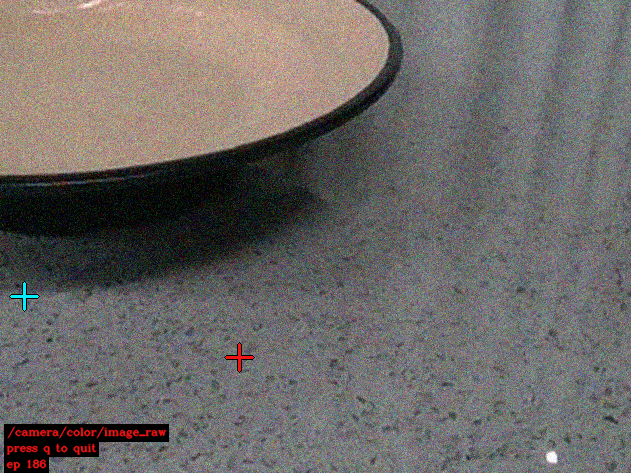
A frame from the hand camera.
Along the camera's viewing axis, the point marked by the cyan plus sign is 23.1 centimeters out.
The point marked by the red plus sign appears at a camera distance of 21.3 centimeters.
